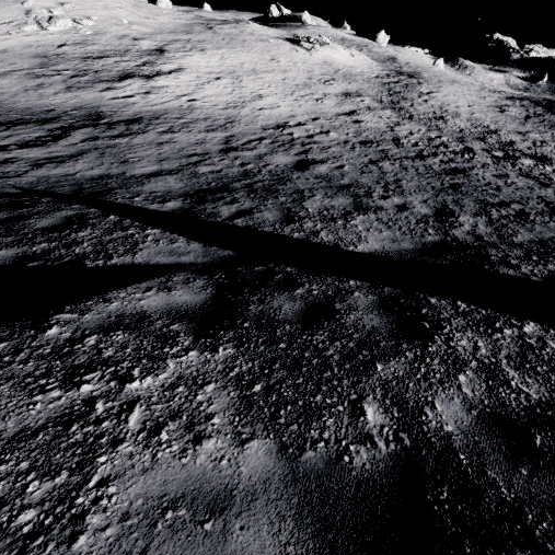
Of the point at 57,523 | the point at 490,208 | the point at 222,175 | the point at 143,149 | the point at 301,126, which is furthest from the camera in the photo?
the point at 301,126

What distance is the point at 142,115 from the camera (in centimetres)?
1647

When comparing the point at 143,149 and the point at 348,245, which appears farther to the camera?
the point at 143,149

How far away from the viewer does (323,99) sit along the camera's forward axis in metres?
23.9

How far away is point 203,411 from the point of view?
252cm

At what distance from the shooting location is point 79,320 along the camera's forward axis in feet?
11.0

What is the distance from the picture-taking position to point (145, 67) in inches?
915

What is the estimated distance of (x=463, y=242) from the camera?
707cm

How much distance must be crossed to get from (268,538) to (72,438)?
4.08 ft

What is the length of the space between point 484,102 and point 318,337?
117 ft

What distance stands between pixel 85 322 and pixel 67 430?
4.39 ft

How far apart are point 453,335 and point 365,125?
60.2ft

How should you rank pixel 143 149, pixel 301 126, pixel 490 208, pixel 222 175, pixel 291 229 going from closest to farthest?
1. pixel 291 229
2. pixel 490 208
3. pixel 222 175
4. pixel 143 149
5. pixel 301 126

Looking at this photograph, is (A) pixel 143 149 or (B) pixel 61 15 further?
(B) pixel 61 15

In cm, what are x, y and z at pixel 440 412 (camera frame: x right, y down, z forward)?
(125, 102, 269)

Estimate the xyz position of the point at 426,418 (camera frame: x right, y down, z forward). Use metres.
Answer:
(1.11, 1.04, 2.62)

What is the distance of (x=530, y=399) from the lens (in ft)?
9.57

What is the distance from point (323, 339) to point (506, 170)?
1542cm

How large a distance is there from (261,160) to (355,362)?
34.7ft

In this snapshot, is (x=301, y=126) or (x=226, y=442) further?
(x=301, y=126)

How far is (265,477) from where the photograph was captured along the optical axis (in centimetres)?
210

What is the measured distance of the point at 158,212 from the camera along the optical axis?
7.29m

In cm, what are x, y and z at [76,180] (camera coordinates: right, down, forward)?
(-537, -264, 948)
